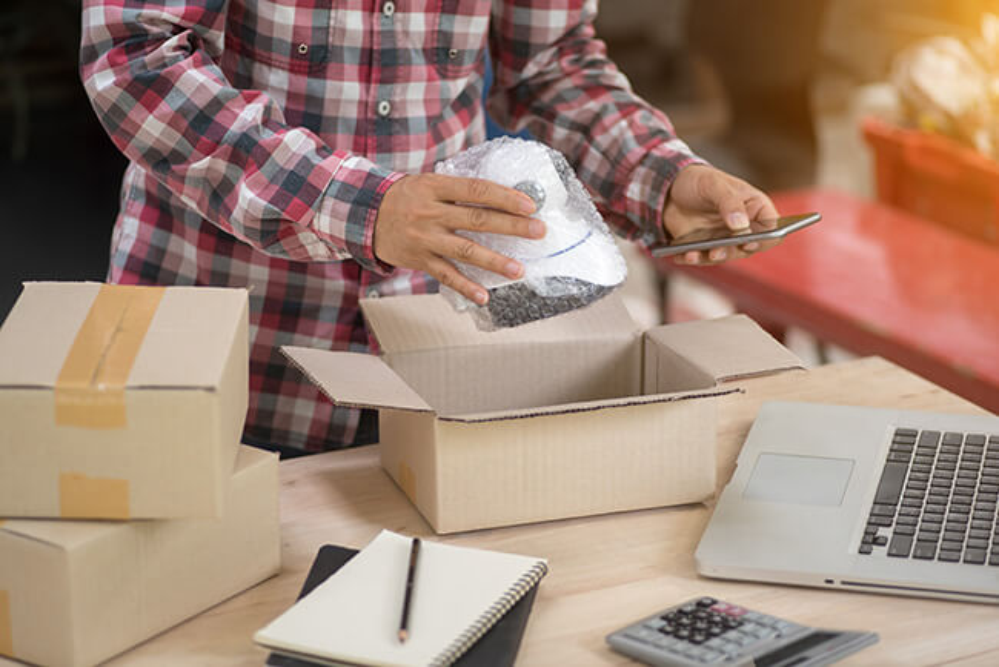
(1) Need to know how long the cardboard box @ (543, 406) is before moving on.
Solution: 0.42 metres
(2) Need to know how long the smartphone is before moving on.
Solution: 0.15 metres
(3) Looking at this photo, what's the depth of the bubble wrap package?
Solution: 1.53 metres
